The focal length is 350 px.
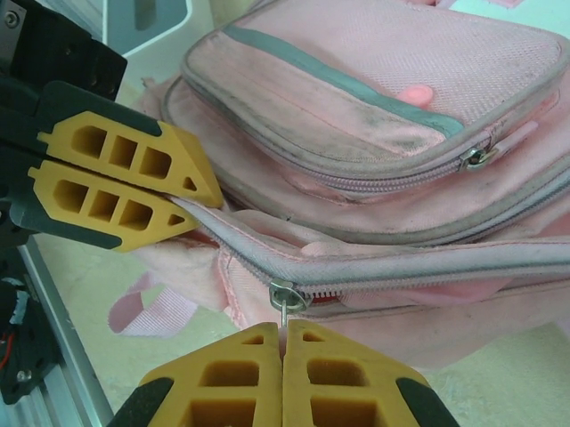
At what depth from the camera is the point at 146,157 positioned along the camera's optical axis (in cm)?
13.2

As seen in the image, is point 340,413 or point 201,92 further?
point 201,92

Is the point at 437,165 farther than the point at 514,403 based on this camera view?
No

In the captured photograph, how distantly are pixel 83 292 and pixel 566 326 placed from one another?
1.392 feet

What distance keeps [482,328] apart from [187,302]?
5.68 inches

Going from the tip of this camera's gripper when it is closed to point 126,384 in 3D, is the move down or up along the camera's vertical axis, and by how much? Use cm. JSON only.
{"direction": "down", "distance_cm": 12.5}

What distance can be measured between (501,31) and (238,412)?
20.7 centimetres

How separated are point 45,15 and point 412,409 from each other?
0.581 ft

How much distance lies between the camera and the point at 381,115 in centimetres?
15.7

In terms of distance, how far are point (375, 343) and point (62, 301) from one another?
14.71 inches

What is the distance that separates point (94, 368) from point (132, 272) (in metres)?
0.10

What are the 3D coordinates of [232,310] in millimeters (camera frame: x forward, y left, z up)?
(155, 22, -44)

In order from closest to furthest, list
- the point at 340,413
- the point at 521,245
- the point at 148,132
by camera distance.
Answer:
the point at 340,413 < the point at 521,245 < the point at 148,132

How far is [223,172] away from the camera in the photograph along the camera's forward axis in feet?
0.55

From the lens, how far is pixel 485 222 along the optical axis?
0.13 m

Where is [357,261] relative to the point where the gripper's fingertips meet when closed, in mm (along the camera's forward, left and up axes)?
(10, -21, 19)

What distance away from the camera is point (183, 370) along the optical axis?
66mm

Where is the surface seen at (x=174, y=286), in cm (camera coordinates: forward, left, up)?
(15.9, 4.9, -3.4)

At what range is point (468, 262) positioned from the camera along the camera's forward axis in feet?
0.34

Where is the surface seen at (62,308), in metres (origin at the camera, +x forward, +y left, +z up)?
(0.382, 0.242, -0.107)

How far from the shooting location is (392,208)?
0.14 m

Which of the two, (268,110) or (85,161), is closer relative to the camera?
(85,161)

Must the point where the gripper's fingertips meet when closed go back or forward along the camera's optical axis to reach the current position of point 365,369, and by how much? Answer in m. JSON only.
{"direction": "back", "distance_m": 0.027}

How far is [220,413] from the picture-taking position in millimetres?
60

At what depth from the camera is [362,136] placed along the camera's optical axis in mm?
154

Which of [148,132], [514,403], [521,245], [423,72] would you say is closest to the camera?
[521,245]

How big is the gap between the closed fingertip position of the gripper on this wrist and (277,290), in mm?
15
